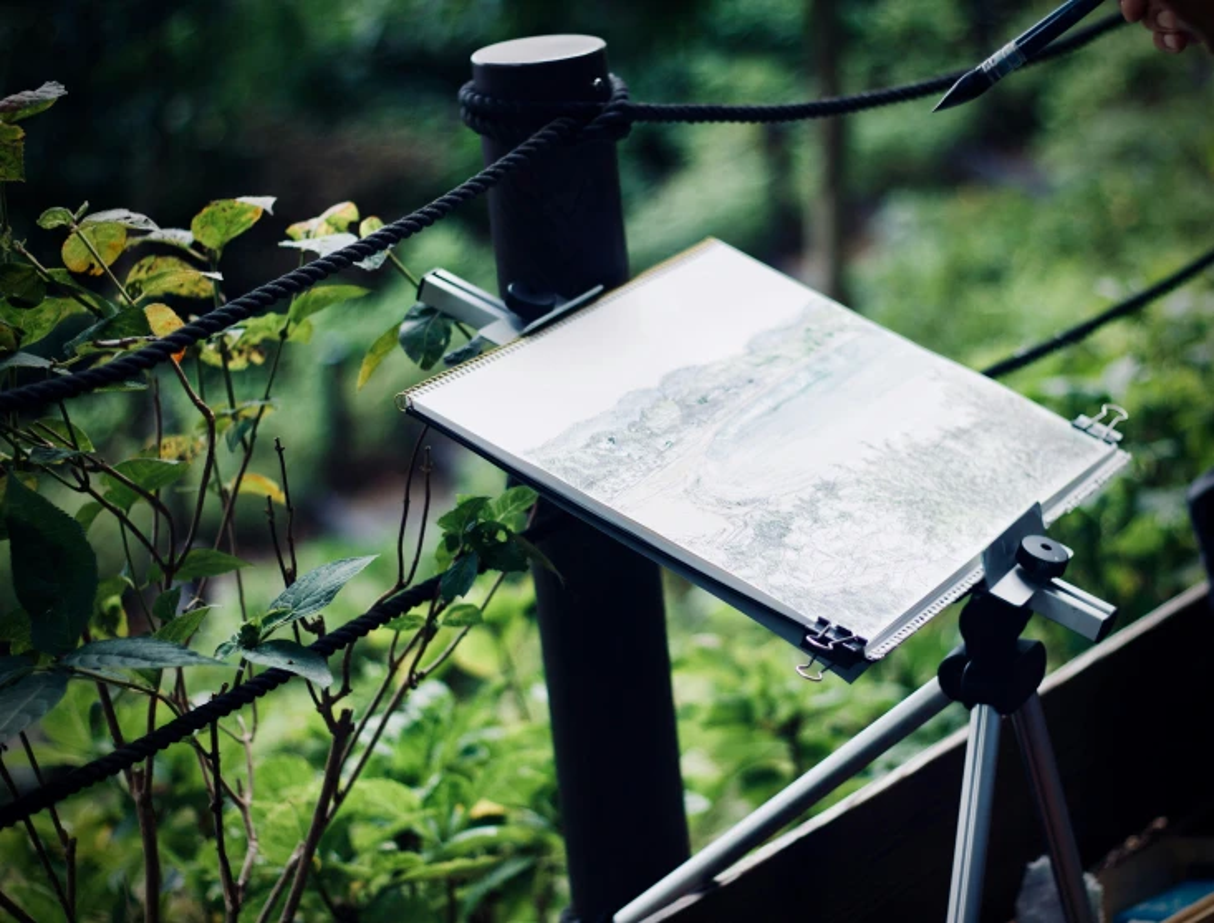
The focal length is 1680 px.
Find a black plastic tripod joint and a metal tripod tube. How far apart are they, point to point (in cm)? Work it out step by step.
Black plastic tripod joint: pixel (1001, 638), depth ≈ 78.4 cm
Metal tripod tube: pixel (1052, 811), depth ≈ 82.0 cm
Gap in the image plane ≈ 9.4 cm
Depth gap = 82.0 − 78.4 = 3.6 cm
Straight-line distance = √(gap in the image plane² + depth gap²) = √(9.4² + 3.6²) = 10.1 cm
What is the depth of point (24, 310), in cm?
79.3
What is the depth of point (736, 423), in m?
0.838
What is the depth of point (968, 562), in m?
0.786
